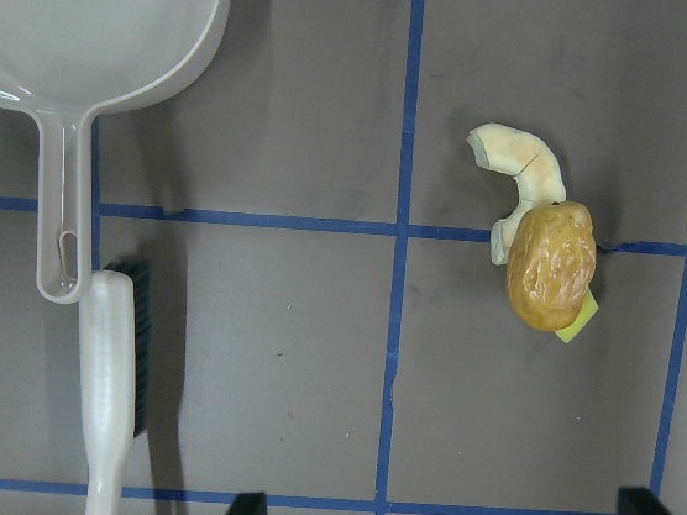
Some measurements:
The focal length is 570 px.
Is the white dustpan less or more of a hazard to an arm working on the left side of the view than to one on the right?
more
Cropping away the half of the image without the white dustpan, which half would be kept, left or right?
left
